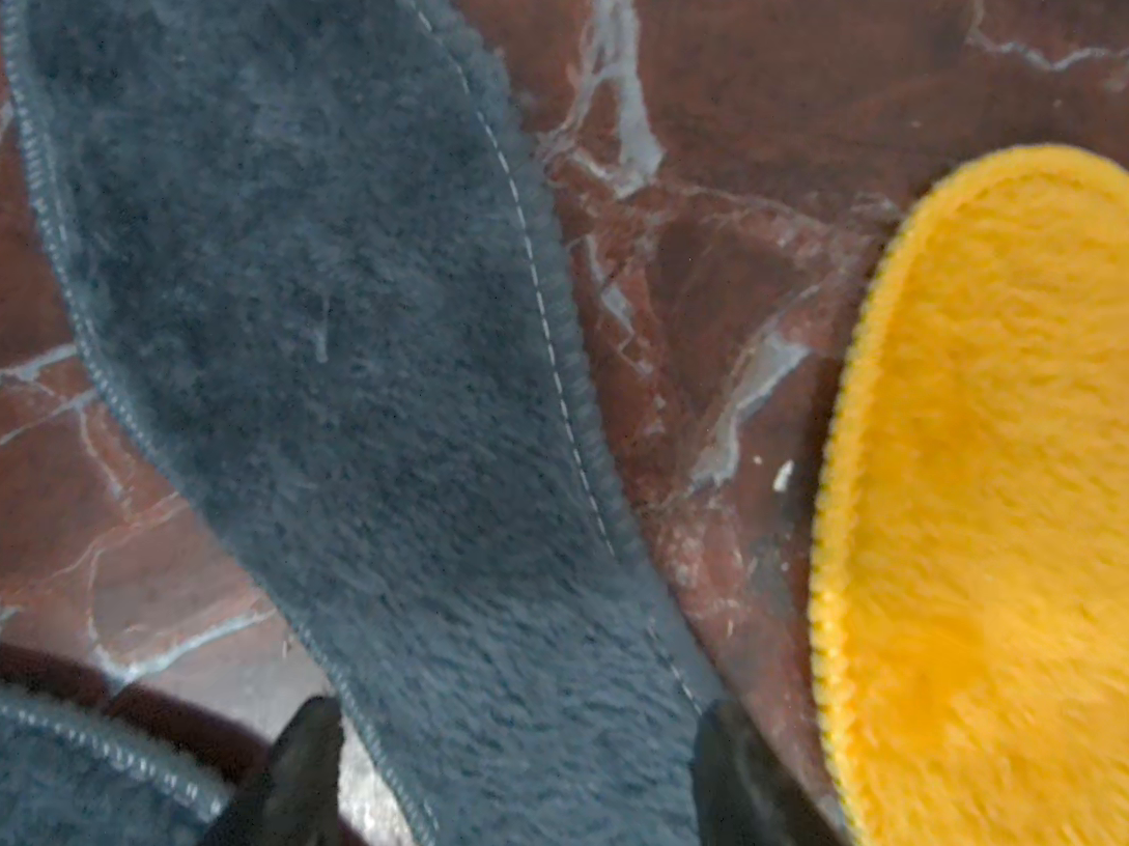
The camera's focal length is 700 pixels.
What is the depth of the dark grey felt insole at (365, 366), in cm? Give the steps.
Actual size: about 8.0 cm
Edge pixels: (140, 445), (571, 296)
Apparent size = sqrt((571 - 140)^2 + (445 - 296)^2) = 456 px
Distance from the camera = focal length * actual size / apparent size = 700 * 8.0 / 456 = 12.3 cm
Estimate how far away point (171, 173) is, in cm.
11.8
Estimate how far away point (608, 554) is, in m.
0.123
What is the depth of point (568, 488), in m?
0.122
